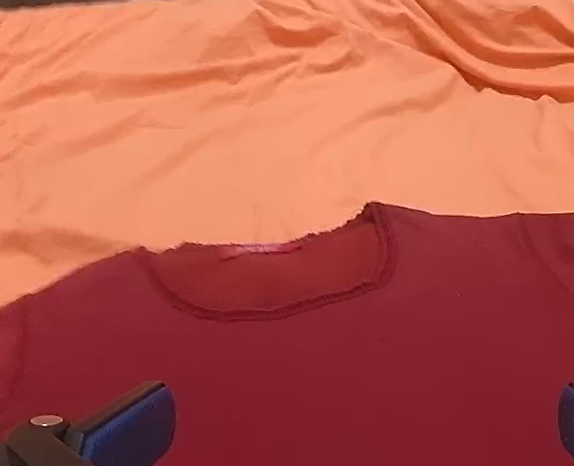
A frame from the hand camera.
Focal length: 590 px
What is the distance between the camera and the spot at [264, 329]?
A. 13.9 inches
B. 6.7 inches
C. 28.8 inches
A
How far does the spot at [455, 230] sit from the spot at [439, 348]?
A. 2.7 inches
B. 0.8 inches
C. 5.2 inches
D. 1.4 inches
C
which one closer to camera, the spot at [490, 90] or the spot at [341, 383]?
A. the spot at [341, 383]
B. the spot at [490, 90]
A
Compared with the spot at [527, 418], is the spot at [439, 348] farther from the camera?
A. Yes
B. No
A
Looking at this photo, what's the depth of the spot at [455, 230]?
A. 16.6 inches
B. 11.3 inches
A
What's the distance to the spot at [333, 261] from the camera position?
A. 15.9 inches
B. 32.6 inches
A
